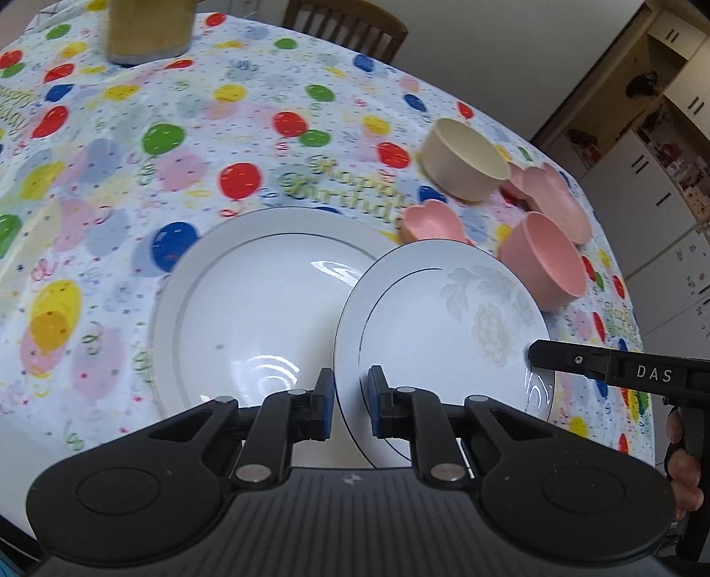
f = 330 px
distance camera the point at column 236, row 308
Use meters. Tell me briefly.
I'd say 0.209 m.

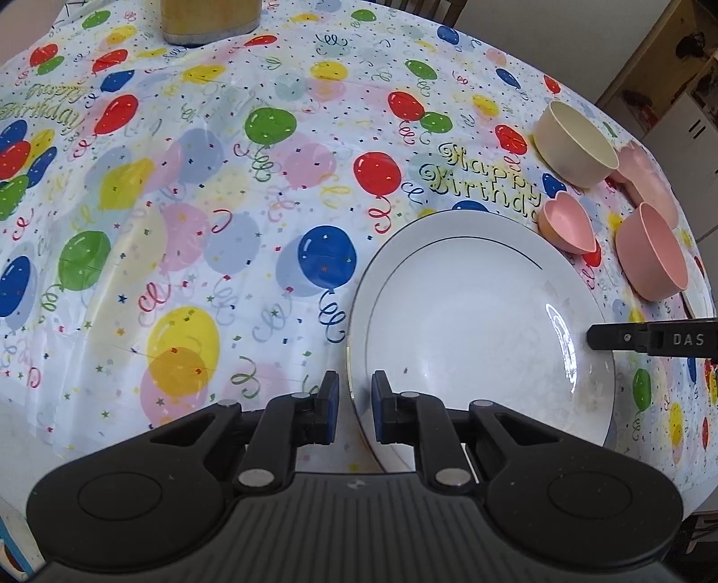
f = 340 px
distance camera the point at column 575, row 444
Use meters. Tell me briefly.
I'd say 0.062 m.

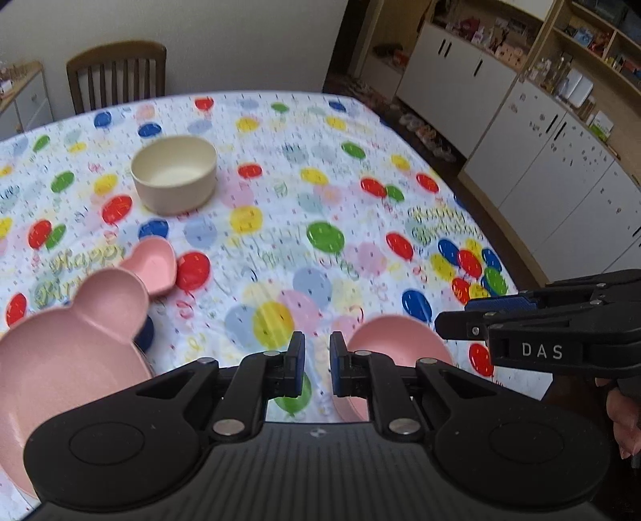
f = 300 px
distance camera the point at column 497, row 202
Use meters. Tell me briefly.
I'd say 1.810 m.

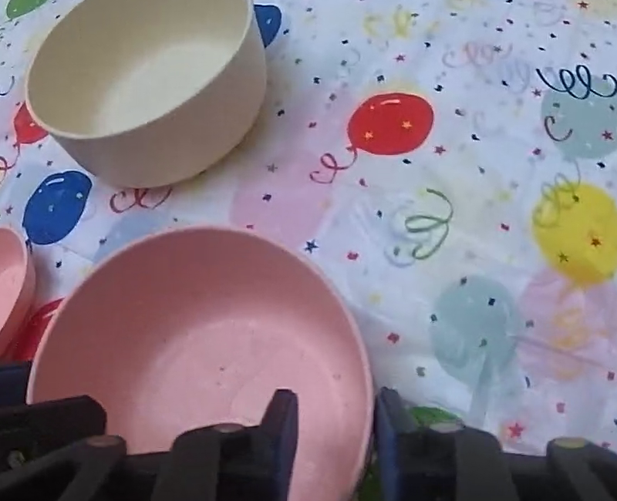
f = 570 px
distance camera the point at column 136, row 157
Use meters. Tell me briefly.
I'd say 0.230 m.

